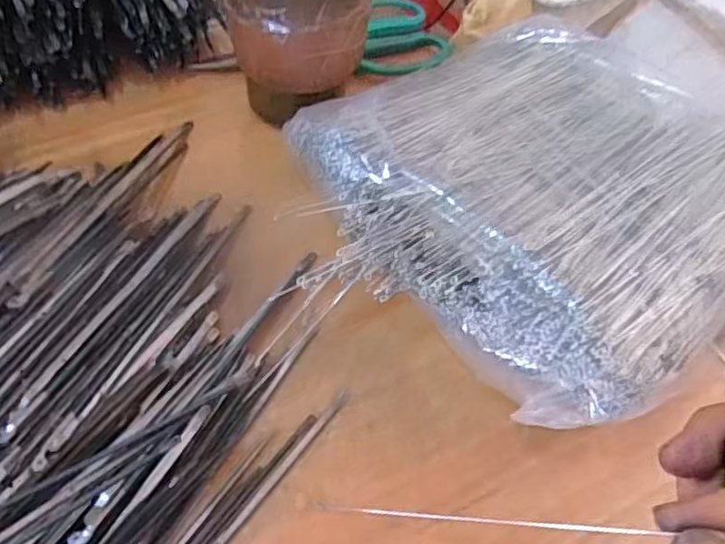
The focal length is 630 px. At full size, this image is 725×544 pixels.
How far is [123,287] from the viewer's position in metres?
0.317

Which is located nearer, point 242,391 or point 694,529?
point 694,529

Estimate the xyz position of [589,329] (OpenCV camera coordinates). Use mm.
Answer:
(93, 24, 269)

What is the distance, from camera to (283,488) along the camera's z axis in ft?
0.944

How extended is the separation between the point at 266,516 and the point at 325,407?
5.9 cm

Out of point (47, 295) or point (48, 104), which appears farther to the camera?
point (48, 104)

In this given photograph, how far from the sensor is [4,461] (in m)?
0.243

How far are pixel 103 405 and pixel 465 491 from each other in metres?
0.170

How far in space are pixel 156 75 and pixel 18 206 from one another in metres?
0.175

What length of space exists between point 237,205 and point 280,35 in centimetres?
10.1

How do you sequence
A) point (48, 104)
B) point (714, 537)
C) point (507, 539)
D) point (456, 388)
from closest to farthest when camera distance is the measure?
point (714, 537), point (507, 539), point (456, 388), point (48, 104)

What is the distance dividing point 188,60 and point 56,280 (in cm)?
22.1

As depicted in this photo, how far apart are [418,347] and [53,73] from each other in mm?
297

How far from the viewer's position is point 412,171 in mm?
324

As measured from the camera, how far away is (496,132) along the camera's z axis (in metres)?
0.349

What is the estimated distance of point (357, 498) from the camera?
28.6 centimetres

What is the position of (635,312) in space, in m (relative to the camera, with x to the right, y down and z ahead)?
(0.115, 0.017, 0.279)

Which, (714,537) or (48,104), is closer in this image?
(714,537)

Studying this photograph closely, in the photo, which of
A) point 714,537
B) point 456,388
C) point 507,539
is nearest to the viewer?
point 714,537

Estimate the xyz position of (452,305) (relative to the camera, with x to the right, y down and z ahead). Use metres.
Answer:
(0.041, 0.015, 0.295)

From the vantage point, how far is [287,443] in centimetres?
30.0

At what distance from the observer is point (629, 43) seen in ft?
1.704

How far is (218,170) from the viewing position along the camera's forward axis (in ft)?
1.304
